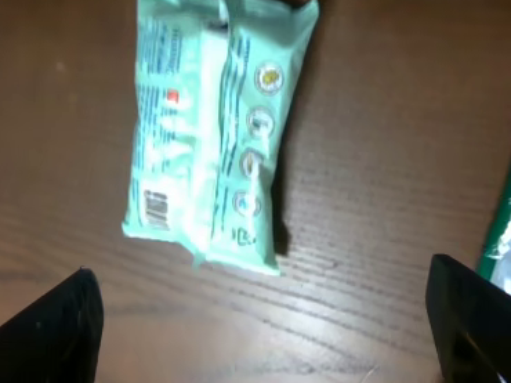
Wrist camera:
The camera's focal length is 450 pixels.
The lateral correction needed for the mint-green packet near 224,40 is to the left.
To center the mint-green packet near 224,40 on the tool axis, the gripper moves 0.012m to the left and 0.032m up.
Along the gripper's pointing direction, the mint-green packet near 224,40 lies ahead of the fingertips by 0.109m.
